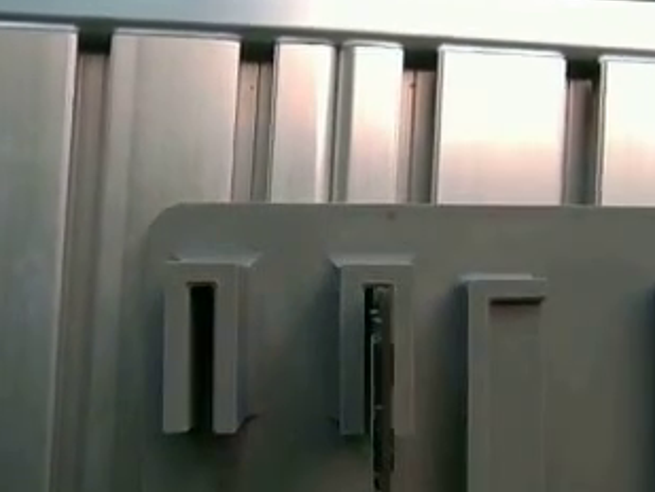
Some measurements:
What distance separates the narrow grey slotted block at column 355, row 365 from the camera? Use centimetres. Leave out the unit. 18.8
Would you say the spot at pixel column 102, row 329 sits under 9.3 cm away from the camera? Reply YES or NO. NO
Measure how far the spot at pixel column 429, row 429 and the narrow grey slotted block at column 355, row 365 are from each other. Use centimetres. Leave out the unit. 2.4
